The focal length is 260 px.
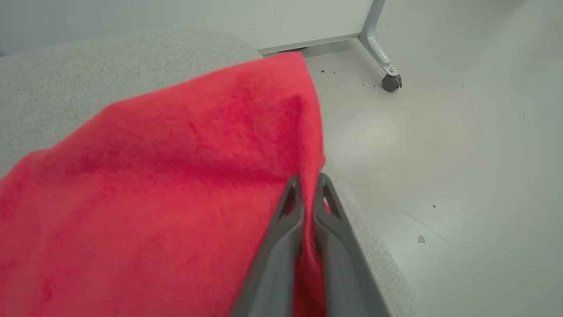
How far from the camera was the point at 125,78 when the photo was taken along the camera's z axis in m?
0.253

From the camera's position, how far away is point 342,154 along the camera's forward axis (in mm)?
696

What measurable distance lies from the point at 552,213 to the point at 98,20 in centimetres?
115.8

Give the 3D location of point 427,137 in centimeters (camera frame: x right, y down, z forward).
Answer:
(44.6, -6.5, 75.6)

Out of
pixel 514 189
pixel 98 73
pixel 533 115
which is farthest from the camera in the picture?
pixel 533 115

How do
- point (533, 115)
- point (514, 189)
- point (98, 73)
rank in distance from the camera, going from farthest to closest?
point (533, 115) → point (514, 189) → point (98, 73)

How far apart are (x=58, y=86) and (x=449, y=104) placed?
99.1cm

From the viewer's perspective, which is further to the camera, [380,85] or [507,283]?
[380,85]

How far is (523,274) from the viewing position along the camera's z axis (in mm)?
541

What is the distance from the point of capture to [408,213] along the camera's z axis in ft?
2.014

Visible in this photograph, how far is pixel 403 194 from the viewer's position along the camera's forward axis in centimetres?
64.2

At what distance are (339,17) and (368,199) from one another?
50.7cm

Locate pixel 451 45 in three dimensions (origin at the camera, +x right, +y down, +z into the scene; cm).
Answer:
(73.1, -48.7, 104.7)

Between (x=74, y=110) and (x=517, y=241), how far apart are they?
2.888 feet

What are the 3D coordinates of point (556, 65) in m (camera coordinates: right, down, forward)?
(1.244, -0.423, 1.035)

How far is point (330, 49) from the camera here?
37.16 inches

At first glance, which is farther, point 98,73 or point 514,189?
point 514,189

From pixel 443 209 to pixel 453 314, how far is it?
0.787 feet

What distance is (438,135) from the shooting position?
76.1cm

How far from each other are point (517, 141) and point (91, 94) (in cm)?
108.3

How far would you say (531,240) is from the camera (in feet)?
1.925

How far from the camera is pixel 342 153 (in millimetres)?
701
